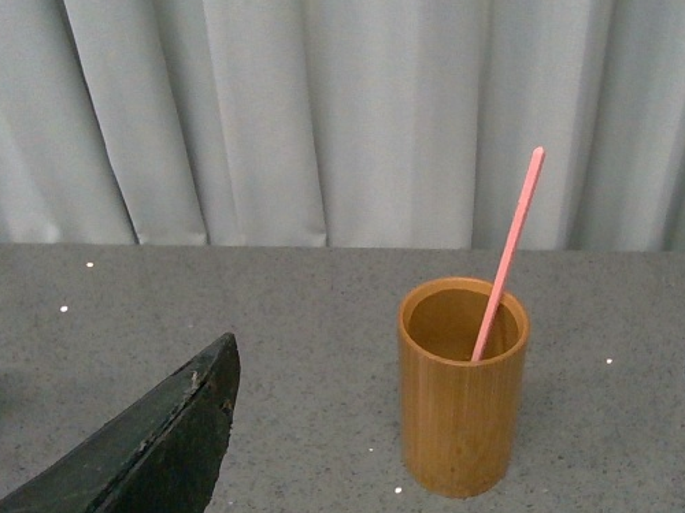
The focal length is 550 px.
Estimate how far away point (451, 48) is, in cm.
52.1
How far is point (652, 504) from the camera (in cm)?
36.9
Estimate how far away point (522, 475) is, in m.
0.39
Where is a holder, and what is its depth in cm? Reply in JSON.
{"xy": [465, 402], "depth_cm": 32.3}
